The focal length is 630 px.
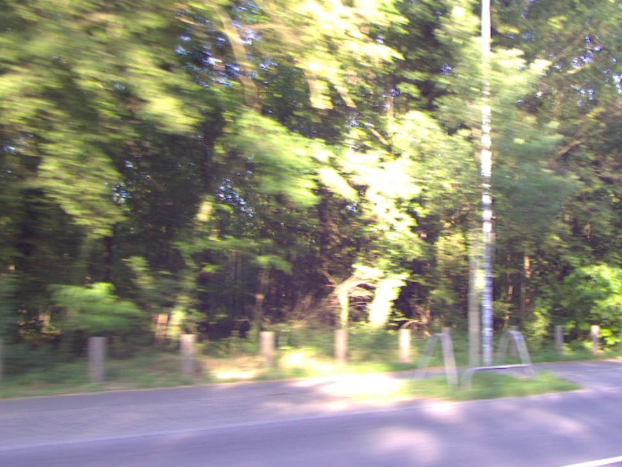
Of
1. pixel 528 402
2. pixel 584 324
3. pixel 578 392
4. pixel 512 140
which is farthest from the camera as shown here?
pixel 584 324

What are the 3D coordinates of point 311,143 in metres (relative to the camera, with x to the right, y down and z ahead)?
(0.01, -1.73, 12.85)

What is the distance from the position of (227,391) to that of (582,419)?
499 centimetres

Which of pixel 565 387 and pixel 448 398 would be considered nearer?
pixel 448 398

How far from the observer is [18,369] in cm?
1143

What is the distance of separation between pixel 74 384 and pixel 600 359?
455 inches

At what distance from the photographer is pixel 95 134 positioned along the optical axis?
1084 cm

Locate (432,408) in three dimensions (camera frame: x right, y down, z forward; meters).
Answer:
(1.57, 2.16, 7.85)

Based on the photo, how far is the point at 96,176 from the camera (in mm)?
10913

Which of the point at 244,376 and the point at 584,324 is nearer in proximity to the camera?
the point at 244,376

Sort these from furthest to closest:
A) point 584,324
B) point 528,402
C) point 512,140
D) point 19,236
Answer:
point 584,324 > point 19,236 > point 512,140 > point 528,402

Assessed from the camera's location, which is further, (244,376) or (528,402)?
(244,376)

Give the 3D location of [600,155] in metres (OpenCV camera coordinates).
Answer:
(9.17, -2.36, 19.78)

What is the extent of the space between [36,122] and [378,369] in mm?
7731

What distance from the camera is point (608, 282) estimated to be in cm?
1619

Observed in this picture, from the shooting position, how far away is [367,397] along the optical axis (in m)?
8.71

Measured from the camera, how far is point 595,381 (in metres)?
10.3

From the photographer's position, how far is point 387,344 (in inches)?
592

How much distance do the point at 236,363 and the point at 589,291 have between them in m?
11.0

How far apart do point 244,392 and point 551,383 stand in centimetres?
487

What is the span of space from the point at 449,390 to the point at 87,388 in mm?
5850

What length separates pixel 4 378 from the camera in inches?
419

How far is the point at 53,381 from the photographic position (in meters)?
10.8
